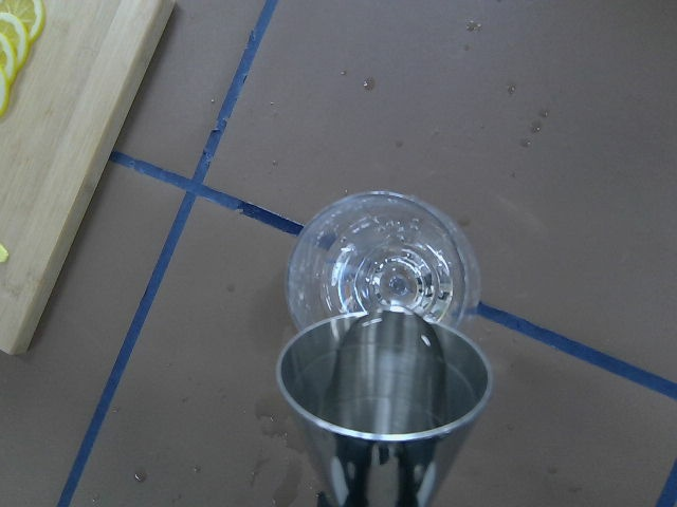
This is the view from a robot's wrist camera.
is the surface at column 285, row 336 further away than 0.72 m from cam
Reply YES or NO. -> NO.
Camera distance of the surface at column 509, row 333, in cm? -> It's 34.5 cm away.
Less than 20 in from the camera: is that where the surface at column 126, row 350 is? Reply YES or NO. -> YES.
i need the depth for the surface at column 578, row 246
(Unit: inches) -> Somewhere near 13.4 in.
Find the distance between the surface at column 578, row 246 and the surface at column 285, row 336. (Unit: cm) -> About 22.0 cm.
